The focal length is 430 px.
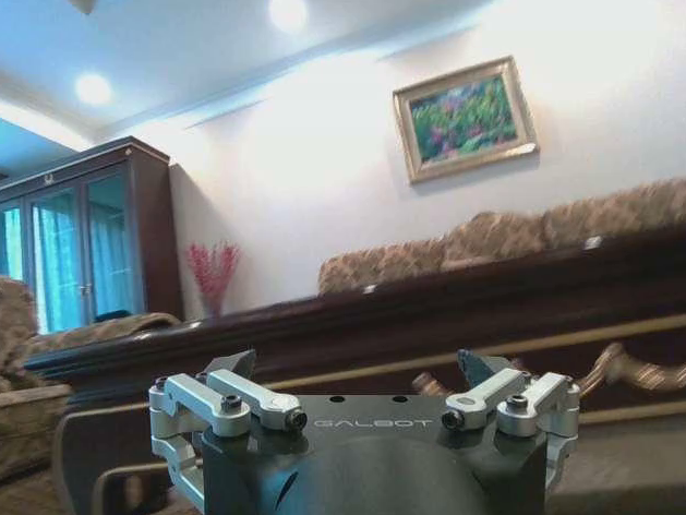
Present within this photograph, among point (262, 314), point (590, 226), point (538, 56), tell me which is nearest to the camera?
point (262, 314)

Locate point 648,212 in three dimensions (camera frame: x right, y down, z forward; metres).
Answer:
(1.504, -0.223, 2.110)

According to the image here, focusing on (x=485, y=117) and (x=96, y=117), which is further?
(x=96, y=117)

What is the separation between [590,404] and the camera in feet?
1.58

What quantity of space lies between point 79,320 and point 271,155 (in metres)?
1.78

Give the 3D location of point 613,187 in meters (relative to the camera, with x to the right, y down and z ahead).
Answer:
(1.565, -0.407, 2.481)

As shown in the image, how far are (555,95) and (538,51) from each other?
12.61 inches

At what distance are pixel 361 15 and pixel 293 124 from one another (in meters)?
0.86

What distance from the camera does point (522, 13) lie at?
2.79m

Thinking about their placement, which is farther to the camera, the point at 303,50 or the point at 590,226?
the point at 303,50

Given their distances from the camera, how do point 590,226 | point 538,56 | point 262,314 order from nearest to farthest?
point 262,314 → point 590,226 → point 538,56

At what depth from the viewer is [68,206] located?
10.237 feet

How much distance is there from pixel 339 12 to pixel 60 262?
104.04 inches

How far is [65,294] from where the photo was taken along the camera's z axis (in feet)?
9.92

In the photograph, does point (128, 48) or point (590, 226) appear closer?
point (590, 226)

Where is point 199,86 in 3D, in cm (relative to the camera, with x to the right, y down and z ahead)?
(-112.0, -133.0, 332.5)

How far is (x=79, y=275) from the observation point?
9.809ft

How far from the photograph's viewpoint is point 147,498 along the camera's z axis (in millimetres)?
1382

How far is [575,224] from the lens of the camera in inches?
87.30

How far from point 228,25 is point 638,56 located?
8.293ft

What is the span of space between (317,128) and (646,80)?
203.9 centimetres

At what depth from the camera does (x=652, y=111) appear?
97.84 inches

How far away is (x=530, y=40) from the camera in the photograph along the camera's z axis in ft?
9.01
